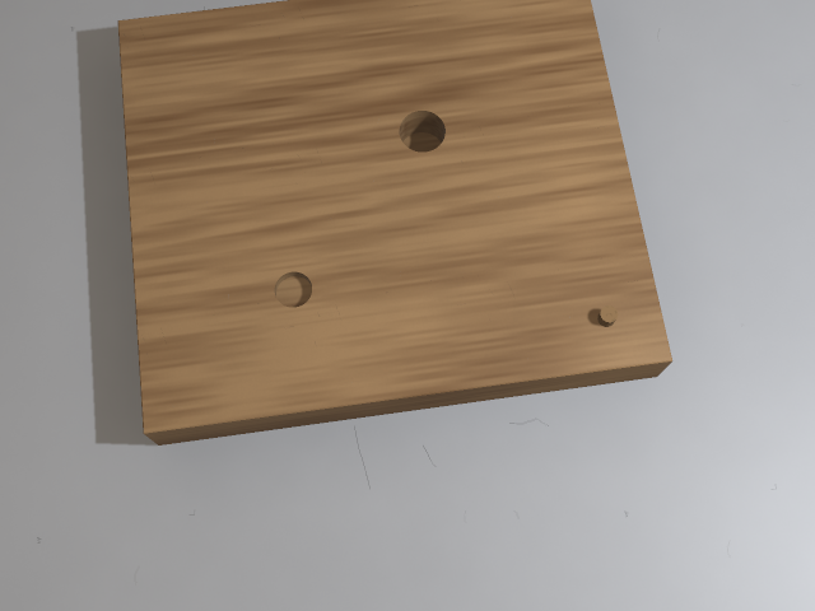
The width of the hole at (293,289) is 0.6 inches.
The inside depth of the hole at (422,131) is 0.8 inches.
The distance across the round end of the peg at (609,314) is 0.3 inches.
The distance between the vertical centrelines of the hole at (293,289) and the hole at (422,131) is 3.6 inches.
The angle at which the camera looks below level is 72°.
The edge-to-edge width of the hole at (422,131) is 0.8 inches.
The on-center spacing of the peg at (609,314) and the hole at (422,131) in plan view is 4.5 inches.
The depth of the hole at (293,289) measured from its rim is 0.2 inches.
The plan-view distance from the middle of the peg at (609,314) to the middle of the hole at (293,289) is 5.1 inches.
